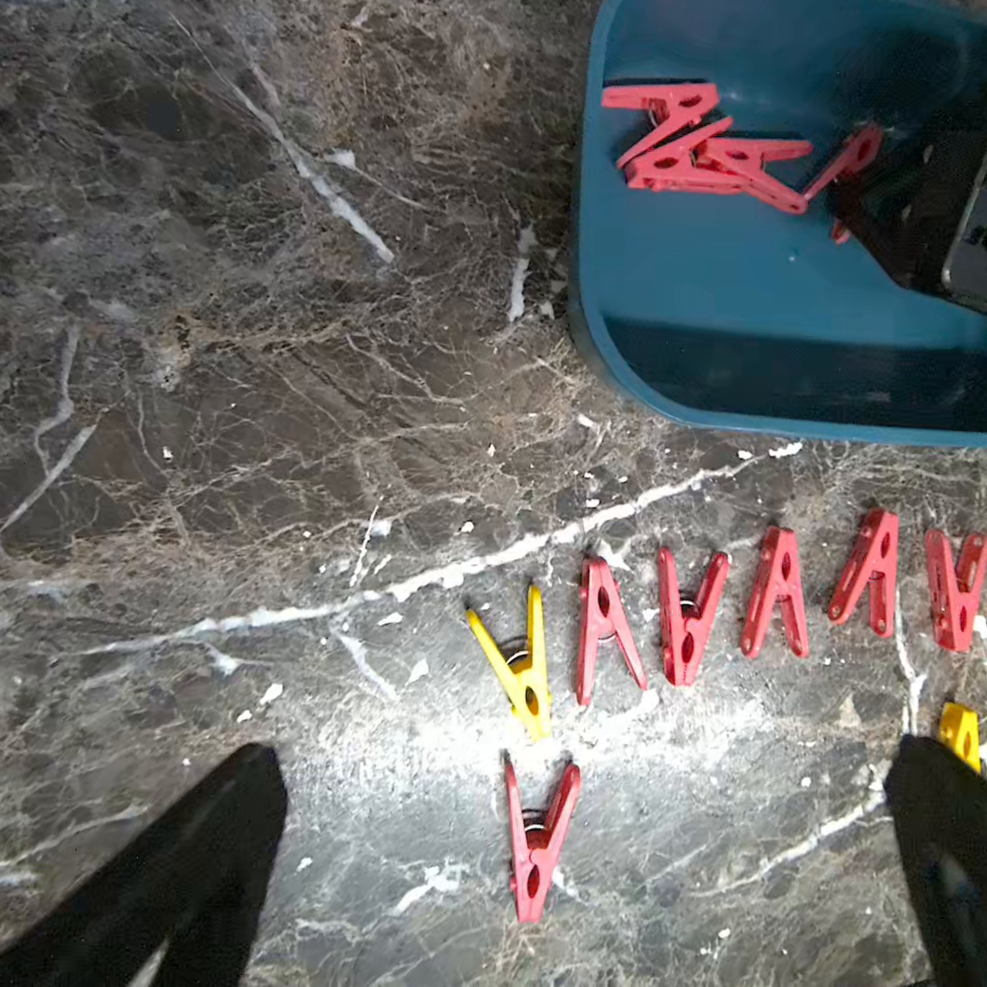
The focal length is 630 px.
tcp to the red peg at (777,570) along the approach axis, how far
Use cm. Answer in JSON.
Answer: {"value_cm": 15.9}
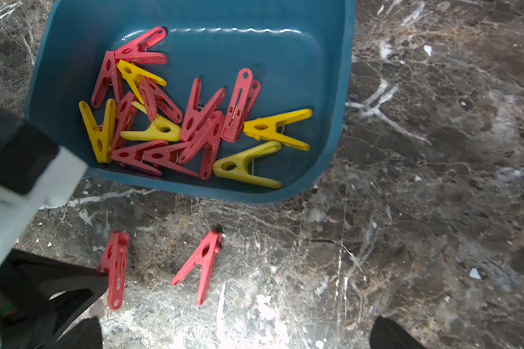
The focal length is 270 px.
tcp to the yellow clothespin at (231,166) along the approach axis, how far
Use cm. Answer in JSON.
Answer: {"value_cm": 14.9}
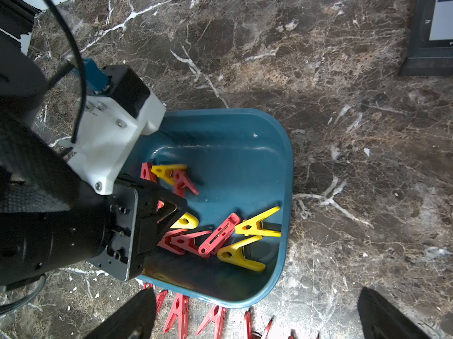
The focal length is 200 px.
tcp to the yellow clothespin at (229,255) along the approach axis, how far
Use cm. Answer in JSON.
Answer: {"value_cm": 11.4}
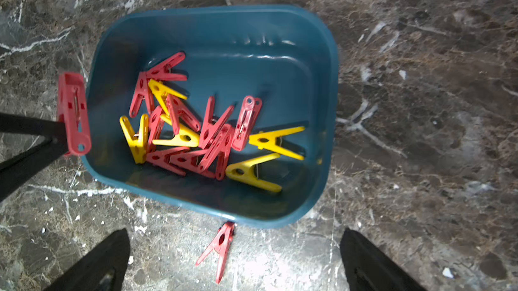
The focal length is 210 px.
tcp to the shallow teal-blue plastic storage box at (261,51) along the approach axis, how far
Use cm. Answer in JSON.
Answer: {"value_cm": 17.9}
